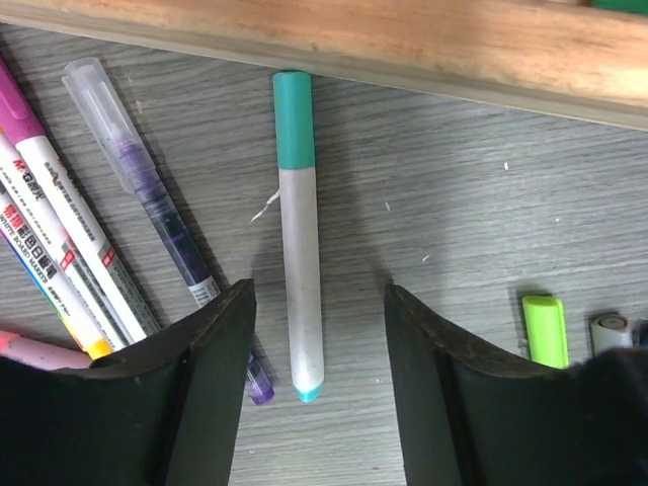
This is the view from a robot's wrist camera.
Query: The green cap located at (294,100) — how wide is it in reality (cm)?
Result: 1.2 centimetres.
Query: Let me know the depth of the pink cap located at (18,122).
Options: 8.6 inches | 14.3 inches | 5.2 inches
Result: 5.2 inches
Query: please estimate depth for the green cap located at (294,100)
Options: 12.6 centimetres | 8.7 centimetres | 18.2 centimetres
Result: 12.6 centimetres
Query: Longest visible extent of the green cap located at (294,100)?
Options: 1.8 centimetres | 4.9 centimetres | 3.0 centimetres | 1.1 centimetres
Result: 3.0 centimetres
